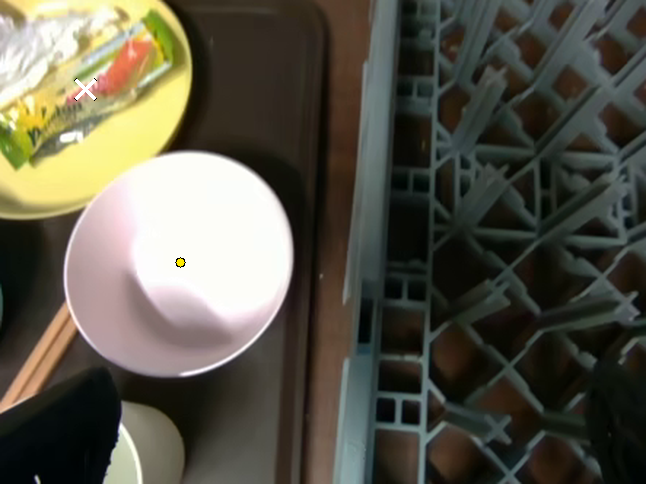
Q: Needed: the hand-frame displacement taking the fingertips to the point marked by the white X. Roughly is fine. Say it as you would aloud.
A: left by seventeen centimetres, up by three centimetres and forward by twenty-five centimetres
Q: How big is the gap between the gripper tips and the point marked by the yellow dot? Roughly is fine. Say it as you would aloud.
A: twenty-two centimetres
